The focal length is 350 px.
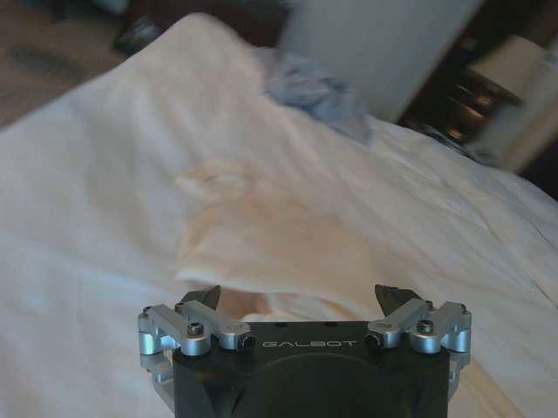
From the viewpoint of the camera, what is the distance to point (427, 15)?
3144 millimetres

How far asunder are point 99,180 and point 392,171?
833 mm

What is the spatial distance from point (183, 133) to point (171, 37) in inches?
26.75

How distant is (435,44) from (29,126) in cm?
363.3

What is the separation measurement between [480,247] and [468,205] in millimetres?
283

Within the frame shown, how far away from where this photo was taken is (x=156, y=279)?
316mm

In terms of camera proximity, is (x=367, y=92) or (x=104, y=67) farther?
(x=367, y=92)

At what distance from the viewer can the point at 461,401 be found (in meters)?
0.37

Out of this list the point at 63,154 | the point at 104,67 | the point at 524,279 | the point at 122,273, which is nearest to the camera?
the point at 122,273

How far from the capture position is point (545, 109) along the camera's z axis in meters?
2.10

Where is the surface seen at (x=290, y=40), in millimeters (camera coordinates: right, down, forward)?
(97, -1610, 3177)

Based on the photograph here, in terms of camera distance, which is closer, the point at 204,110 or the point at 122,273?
the point at 122,273

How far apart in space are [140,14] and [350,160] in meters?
2.46

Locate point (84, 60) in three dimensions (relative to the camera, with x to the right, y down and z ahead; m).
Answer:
(-1.272, -0.993, 2.207)

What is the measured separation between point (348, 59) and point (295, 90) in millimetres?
2663

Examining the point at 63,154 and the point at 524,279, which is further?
the point at 524,279

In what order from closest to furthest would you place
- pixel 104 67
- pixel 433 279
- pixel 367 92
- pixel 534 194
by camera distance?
1. pixel 433 279
2. pixel 534 194
3. pixel 104 67
4. pixel 367 92

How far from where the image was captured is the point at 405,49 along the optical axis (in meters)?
3.33

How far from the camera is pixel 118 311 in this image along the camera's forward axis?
27.4 centimetres

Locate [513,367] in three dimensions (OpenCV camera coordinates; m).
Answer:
(0.328, 0.218, 0.480)

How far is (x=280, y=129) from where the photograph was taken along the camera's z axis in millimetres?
829

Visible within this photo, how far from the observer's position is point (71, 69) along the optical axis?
6.624ft

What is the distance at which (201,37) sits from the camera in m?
1.23
